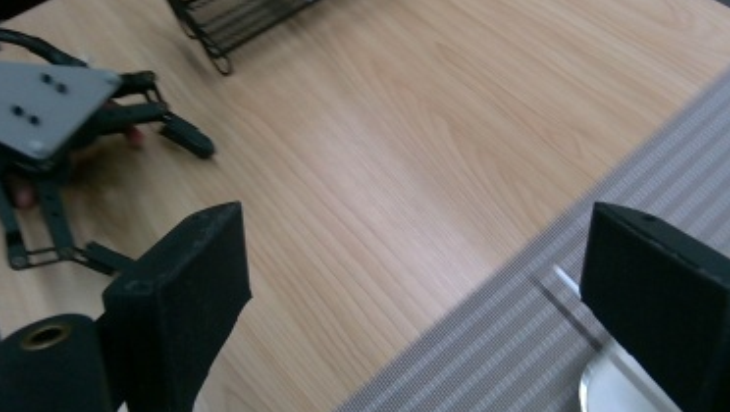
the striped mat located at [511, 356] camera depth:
25 cm
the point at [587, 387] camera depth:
23 cm
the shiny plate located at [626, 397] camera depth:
23 cm
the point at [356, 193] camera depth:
31 cm
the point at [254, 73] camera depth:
37 cm
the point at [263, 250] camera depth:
30 cm
